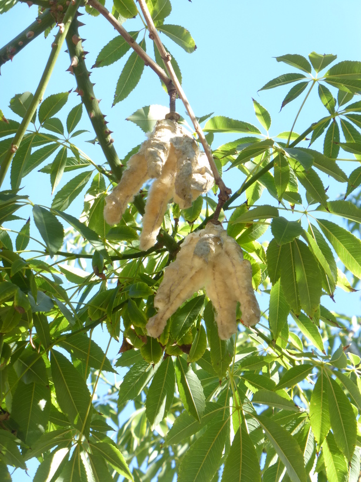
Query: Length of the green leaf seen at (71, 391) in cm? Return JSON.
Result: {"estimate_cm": 11.7}
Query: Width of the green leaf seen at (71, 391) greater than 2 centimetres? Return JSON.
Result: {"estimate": true}
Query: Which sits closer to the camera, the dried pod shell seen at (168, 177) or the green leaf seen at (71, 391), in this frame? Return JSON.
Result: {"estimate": "dried pod shell"}
